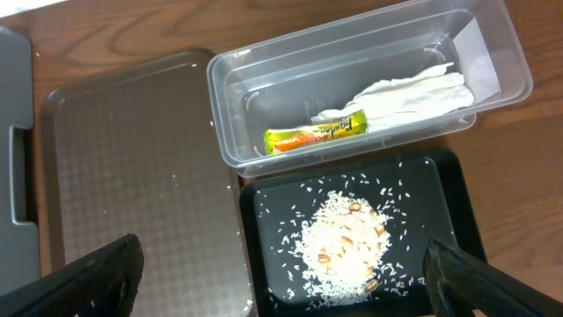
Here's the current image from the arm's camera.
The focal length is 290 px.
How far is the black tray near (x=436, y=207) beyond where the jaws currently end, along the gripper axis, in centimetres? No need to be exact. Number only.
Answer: 23
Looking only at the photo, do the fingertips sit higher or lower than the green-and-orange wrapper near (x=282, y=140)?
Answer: lower
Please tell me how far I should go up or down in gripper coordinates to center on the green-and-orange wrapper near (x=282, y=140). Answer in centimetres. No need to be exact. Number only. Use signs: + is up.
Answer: -6
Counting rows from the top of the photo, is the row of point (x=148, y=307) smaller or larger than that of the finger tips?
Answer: larger
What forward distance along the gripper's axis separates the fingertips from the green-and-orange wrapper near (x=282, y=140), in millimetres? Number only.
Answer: 276
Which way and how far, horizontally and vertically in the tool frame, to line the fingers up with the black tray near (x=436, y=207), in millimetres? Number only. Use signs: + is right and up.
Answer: 199, -137
